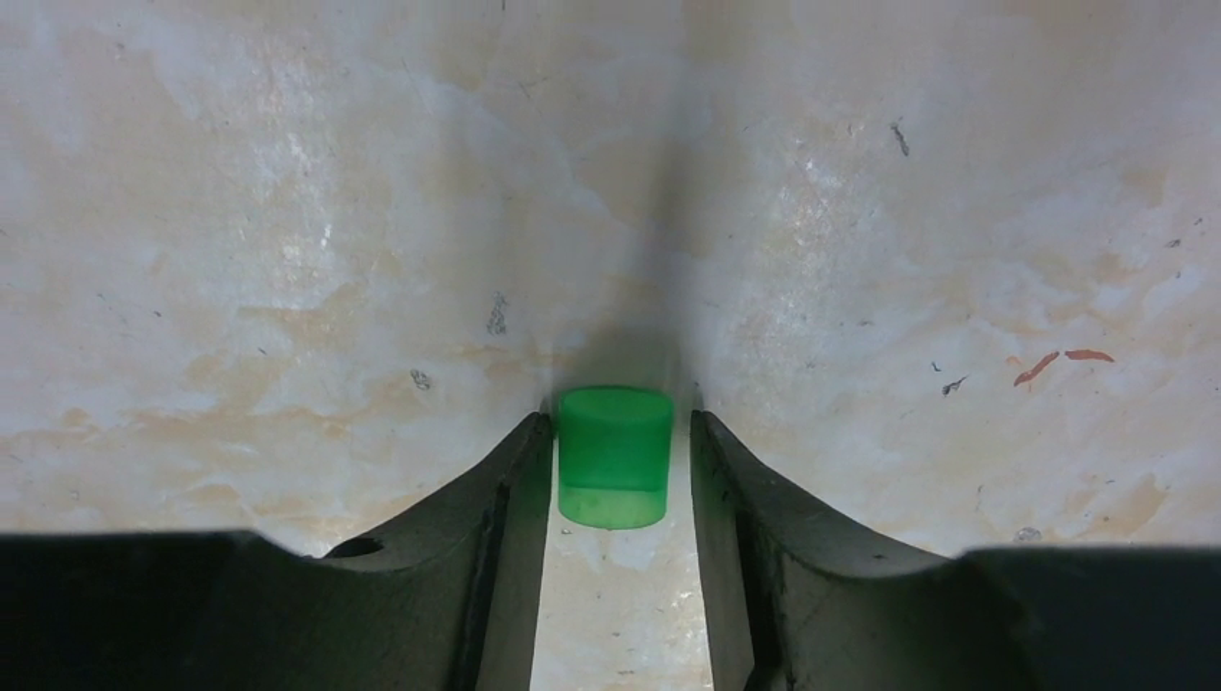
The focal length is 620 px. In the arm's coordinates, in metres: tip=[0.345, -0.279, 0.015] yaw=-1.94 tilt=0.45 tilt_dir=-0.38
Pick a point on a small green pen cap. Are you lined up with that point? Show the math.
Small green pen cap: at (615, 454)
Where the gripper would land: (620, 426)
Gap right in the image ≈ -0.001 m
Gap up in the image ≈ 0.001 m
Image right, in the arm's axes = (cos(yaw), sin(yaw)) = (cos(-1.94), sin(-1.94)) = (-0.361, -0.933)
Image up, in the arm's axes = (-sin(yaw), cos(yaw)) = (0.933, -0.361)
Move = gap right × image right + gap up × image up = -0.001 × (-0.361, -0.933) + 0.001 × (0.933, -0.361) = (0.001, 0.001) m
New position = tip + move = (0.345, -0.279) + (0.001, 0.001) = (0.346, -0.278) m
Distance to move = √(0.001² + 0.001²) = 0.001 m
Lined up (within 0.02 m)? 0.001 < 0.02, so yes
